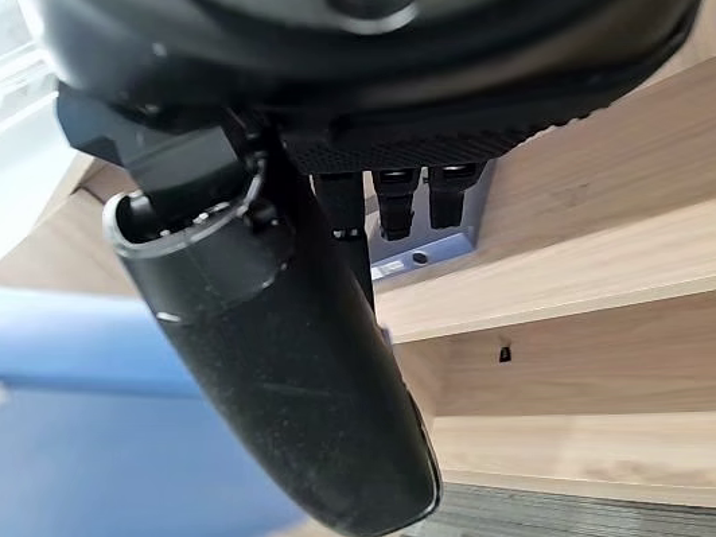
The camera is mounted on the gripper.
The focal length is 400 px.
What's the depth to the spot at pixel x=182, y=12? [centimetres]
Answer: approx. 4 centimetres
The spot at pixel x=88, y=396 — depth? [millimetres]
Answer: approx. 145 millimetres
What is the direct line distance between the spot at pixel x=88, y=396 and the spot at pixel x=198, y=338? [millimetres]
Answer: approx. 122 millimetres
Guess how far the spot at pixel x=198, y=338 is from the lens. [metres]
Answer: approx. 0.06 metres
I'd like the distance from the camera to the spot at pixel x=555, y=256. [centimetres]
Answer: approx. 40 centimetres
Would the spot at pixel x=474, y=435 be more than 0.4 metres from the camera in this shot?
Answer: yes
